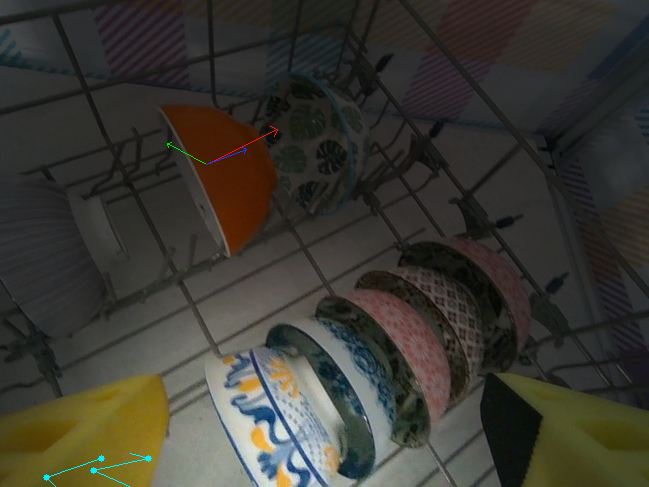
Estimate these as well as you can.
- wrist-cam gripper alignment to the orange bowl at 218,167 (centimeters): left by 6.5, up by 0.7
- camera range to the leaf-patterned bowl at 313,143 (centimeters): 39.4
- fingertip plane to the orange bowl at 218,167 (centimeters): 17.3
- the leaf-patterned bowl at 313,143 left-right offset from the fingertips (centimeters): left by 0.9
